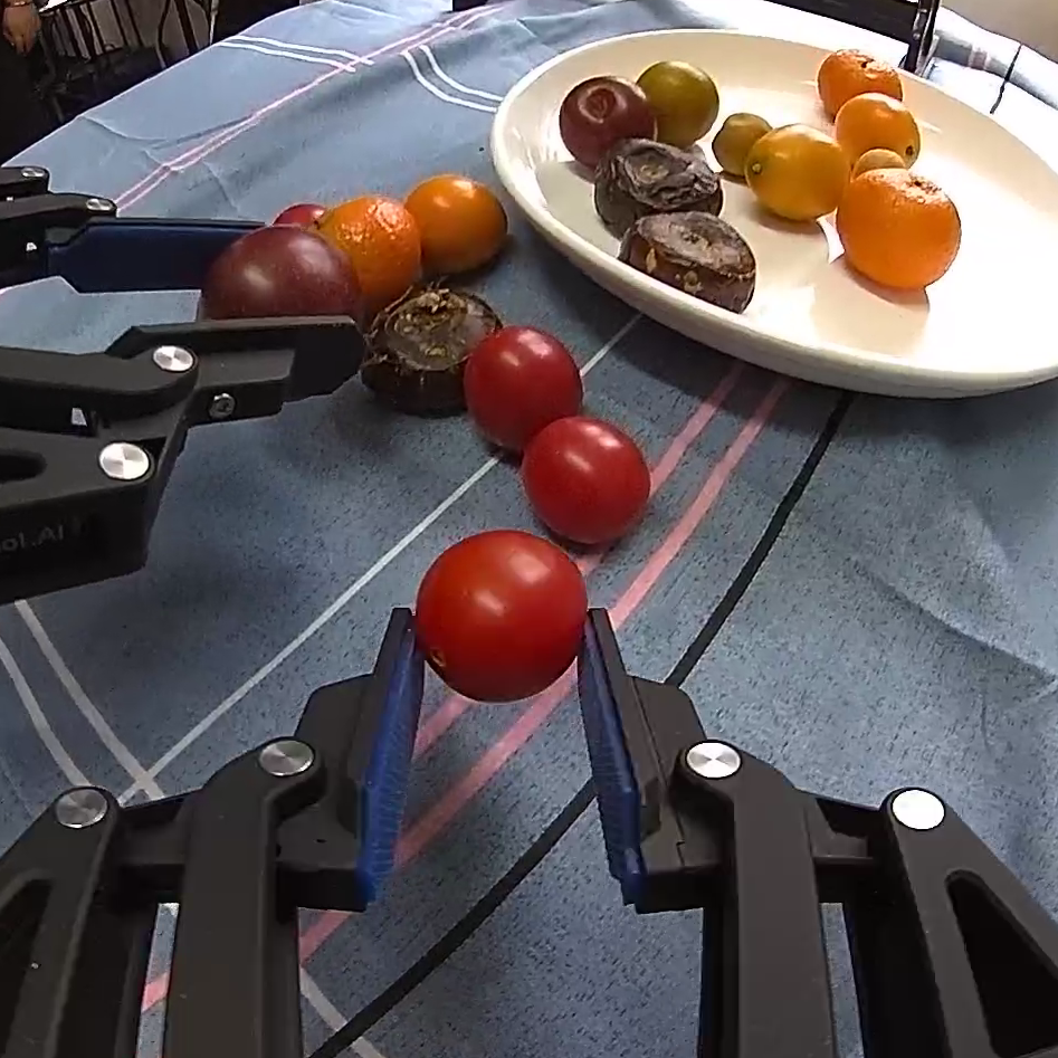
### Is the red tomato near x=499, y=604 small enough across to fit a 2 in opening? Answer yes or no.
yes

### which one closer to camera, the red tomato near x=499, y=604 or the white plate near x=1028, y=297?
red tomato

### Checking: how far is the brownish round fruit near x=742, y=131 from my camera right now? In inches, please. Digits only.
9.2

